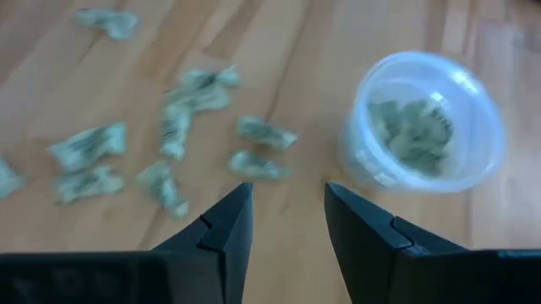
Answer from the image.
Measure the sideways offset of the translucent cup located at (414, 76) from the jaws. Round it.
11 cm right or so.
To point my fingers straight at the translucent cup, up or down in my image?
Up from the camera's view.
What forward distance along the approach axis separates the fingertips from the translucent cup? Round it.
Around 13 cm to go.
